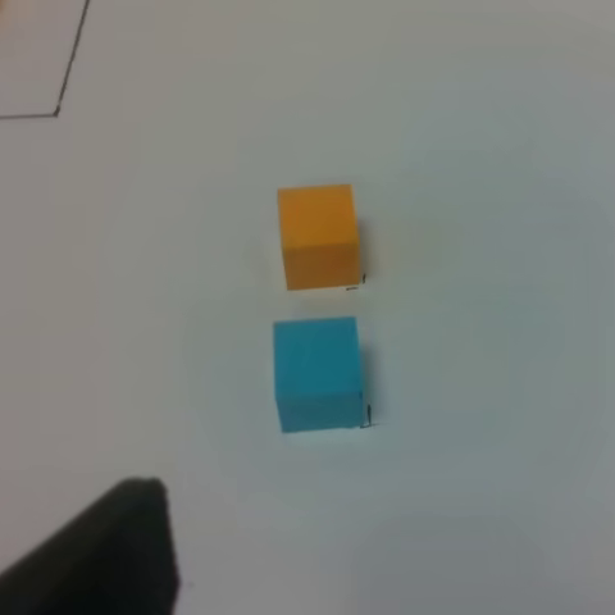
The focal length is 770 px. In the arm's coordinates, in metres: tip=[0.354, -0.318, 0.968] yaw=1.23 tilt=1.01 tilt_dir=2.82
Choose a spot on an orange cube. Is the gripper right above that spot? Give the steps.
Orange cube: pixel (318, 236)
Where the gripper would land: below the picture
Error right in the picture: about -0.050 m
Error up in the picture: about 0.218 m
Picture right, in the arm's axes = (cos(yaw), sin(yaw)) = (cos(1.23), sin(1.23)) = (0.334, 0.942)
Picture up, in the arm's axes = (-sin(yaw), cos(yaw)) = (-0.942, 0.334)
Move = error right * picture right + error up * picture up = -0.050 * (0.334, 0.942) + 0.218 * (-0.942, 0.334) = (-0.222, 0.026) m
Goal = tip + move = (0.354, -0.318) + (-0.222, 0.026) = (0.132, -0.292) m
Distance to move = sqrt((-0.222)^2 + 0.026^2) = 0.224 m
Lined up (within 0.02 m)? 0.224 >= 0.02, so no
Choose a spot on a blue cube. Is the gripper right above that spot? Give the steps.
Blue cube: pixel (320, 372)
Where the gripper would land: below the picture
Error right in the picture: about -0.044 m
Error up in the picture: about 0.139 m
Picture right, in the arm's axes = (cos(yaw), sin(yaw)) = (cos(1.23), sin(1.23)) = (0.334, 0.942)
Picture up, in the arm's axes = (-sin(yaw), cos(yaw)) = (-0.942, 0.334)
Move = error right * picture right + error up * picture up = -0.044 * (0.334, 0.942) + 0.139 * (-0.942, 0.334) = (-0.146, 0.005) m
Goal = tip + move = (0.354, -0.318) + (-0.146, 0.005) = (0.208, -0.313) m
Distance to move = sqrt((-0.146)^2 + 0.005^2) = 0.146 m
Lined up (within 0.02 m)? 0.146 >= 0.02, so no
